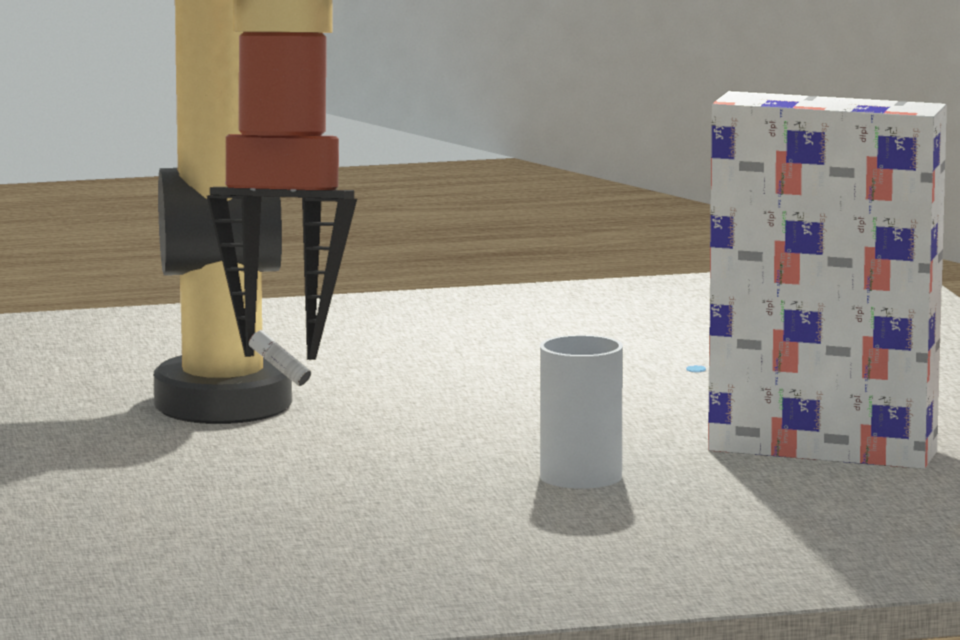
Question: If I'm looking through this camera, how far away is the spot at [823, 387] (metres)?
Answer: 3.15

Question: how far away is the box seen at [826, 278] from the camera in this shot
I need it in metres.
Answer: 3.13

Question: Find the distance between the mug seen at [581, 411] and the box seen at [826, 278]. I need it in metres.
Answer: 0.23

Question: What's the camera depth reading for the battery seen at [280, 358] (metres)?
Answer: 2.75

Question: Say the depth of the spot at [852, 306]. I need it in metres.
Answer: 3.13

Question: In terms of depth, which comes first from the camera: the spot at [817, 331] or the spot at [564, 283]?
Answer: spot at [817, 331]

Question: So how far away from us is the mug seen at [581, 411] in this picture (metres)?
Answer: 3.08

